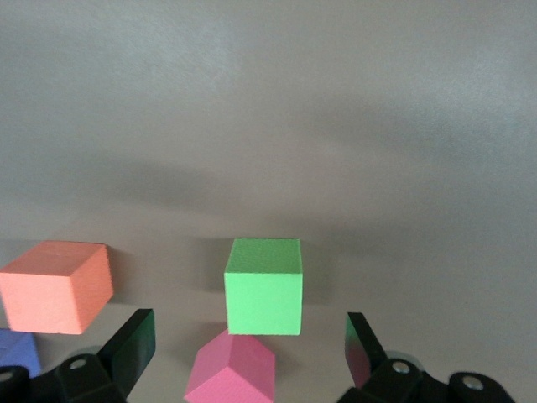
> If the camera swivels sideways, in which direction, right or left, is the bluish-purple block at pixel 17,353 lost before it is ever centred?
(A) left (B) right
(B) right
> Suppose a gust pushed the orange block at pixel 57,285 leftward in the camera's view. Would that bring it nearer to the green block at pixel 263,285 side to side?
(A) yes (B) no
(B) no
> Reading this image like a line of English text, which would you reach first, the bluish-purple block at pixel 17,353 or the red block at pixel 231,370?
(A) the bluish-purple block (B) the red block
(A) the bluish-purple block
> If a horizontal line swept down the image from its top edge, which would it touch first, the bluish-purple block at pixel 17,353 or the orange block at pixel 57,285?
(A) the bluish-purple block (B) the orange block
(B) the orange block
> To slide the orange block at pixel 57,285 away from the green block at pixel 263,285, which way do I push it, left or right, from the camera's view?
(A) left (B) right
(A) left
